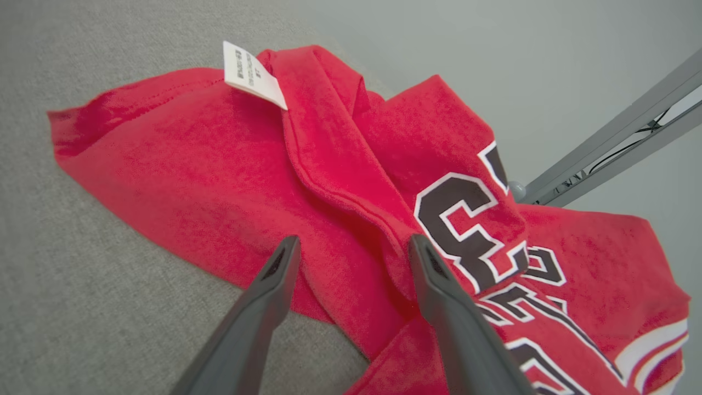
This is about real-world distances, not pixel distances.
A straight line from the point at <426, 63> to the point at <67, 302> would be 58 centimeters long.
A straight line from the point at <268, 73> to the point at <274, 192> would be 6 centimeters long.
A straight line from the point at <535, 95> to the point at <298, 79> would be 42 centimeters long.
From the viewpoint of this photo, the point at <426, 63> is 50 centimeters away.
From where the picture was taken, the point at <535, 95> is about 41 centimeters away.
